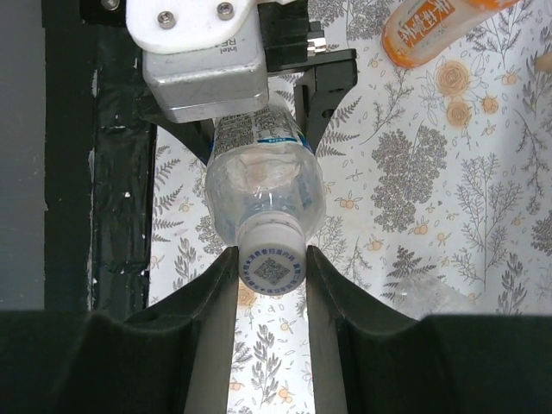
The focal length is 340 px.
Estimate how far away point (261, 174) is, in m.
0.17
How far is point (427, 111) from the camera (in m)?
0.39
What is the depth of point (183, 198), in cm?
39.6
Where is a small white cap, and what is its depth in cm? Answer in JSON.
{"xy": [271, 237], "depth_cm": 13.9}
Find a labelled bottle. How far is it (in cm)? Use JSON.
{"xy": [263, 178], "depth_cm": 17.1}
